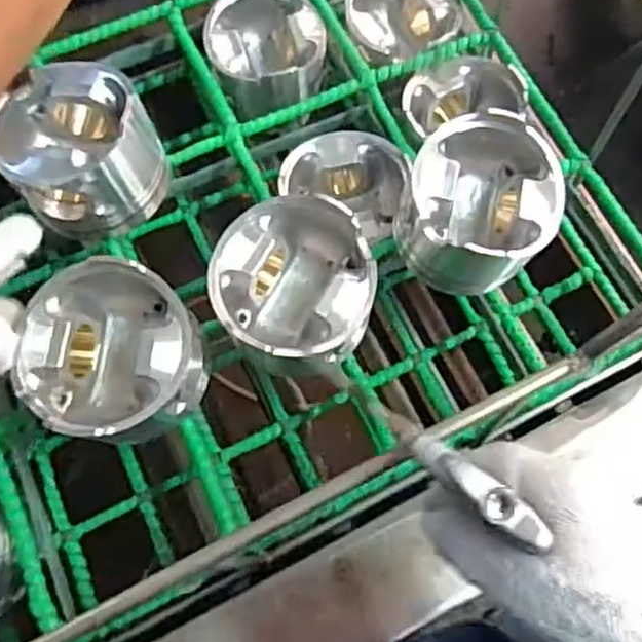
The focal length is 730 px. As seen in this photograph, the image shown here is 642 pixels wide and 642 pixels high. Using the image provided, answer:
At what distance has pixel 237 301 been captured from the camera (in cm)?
51.1

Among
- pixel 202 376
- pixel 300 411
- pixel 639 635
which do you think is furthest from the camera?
pixel 300 411

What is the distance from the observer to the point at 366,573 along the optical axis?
58.9 cm

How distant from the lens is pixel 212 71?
65.8 centimetres

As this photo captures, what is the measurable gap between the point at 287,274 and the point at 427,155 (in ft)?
0.45

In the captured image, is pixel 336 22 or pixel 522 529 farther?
pixel 336 22

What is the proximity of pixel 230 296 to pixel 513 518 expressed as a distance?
25.7 cm

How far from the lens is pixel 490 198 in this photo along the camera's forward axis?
561 mm

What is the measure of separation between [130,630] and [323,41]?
521 mm

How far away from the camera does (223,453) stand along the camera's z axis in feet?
2.09

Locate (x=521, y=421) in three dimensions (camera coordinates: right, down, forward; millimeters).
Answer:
(178, 89, 647)

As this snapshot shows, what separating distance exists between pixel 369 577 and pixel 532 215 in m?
0.31

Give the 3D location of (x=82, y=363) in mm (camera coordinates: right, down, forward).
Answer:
(-166, 28, 531)

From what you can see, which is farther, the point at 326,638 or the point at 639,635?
the point at 326,638

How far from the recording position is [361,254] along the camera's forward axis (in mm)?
511

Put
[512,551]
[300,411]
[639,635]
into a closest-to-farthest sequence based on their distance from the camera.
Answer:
1. [639,635]
2. [512,551]
3. [300,411]

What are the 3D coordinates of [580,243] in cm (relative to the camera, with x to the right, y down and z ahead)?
(24.9, -7.3, 67.9)

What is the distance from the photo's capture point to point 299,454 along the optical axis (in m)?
0.65

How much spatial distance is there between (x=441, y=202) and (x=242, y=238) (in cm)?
14.1

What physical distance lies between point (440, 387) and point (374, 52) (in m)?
0.32

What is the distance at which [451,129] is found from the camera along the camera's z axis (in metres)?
0.52

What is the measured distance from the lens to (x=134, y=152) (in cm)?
55.4

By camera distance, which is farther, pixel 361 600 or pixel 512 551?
pixel 361 600
